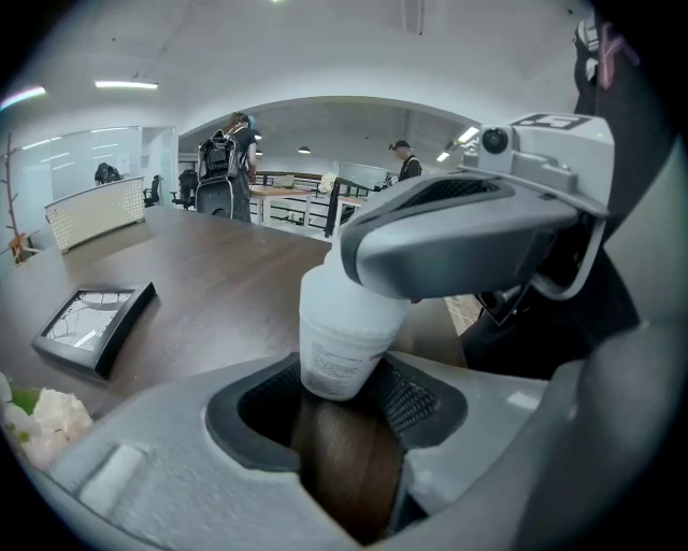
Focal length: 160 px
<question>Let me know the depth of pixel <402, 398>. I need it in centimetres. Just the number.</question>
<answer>7.2</answer>
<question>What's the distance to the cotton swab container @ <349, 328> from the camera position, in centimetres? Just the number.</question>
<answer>6.8</answer>
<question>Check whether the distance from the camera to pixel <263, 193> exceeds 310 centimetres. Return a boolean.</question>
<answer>False</answer>
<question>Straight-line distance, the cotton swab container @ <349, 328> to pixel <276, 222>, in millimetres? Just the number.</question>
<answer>3178</answer>
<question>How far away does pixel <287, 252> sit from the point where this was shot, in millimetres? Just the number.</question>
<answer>269</answer>
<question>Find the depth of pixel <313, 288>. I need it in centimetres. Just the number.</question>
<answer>7.6</answer>
